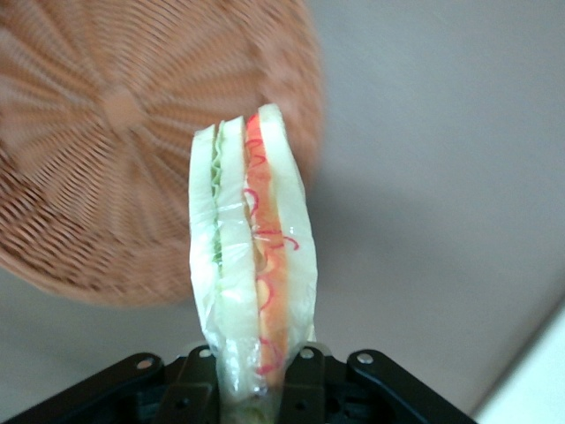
sandwich (x, y): 252,266
pixel 380,105 range from camera: 10.3 inches
